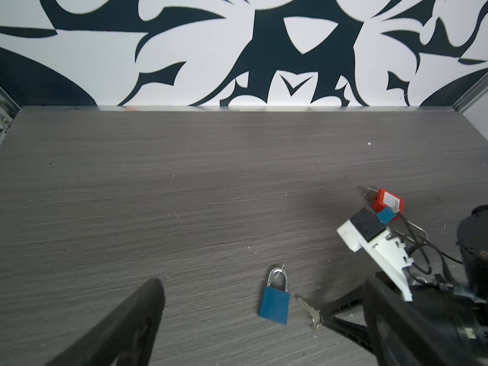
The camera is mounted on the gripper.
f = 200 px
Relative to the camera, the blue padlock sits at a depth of 11 in.
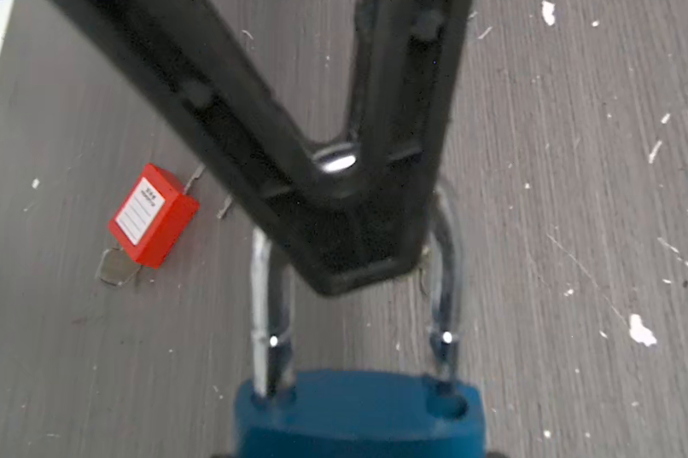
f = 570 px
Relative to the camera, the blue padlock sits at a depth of 3 in.
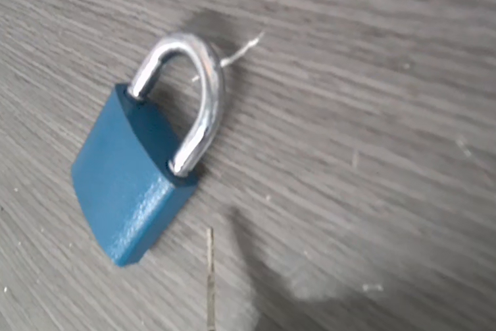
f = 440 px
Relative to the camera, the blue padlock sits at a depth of 5 in.
